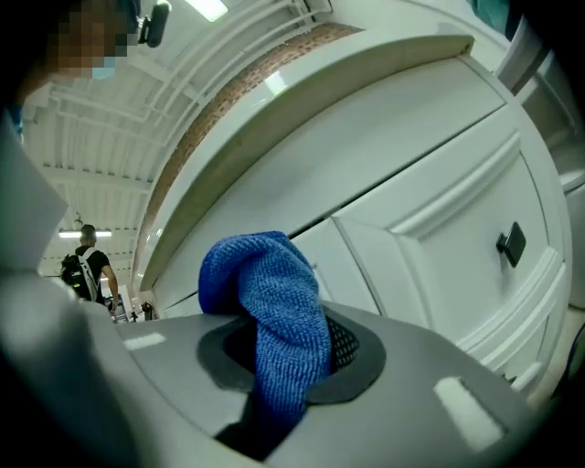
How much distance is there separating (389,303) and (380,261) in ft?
0.116

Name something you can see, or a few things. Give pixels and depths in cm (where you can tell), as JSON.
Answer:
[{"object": "drawers", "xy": [474, 239]}, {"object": "cloth", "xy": [270, 314], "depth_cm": 6.4}, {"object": "door panel", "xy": [369, 273], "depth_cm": 9.8}]

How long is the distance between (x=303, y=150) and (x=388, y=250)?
0.385 feet

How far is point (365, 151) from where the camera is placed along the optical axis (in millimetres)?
101

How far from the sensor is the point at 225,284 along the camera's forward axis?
0.075m

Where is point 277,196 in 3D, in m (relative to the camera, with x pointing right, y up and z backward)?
(-0.016, 0.035, -0.134)

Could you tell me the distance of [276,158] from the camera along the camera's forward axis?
13.6cm

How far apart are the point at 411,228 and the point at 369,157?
6.6 cm

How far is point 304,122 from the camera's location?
0.404 feet

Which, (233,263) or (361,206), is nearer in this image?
(233,263)

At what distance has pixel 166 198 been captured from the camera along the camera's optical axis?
0.530ft

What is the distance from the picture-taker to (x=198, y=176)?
0.425 ft

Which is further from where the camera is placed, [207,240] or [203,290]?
[207,240]

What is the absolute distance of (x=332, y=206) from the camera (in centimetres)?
11.2

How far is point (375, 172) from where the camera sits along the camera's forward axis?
0.098 metres

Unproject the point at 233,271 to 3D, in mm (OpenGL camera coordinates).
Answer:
(-35, -23, -74)

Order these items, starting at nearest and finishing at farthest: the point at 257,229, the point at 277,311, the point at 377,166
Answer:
the point at 277,311
the point at 377,166
the point at 257,229

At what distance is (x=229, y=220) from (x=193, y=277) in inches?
5.37
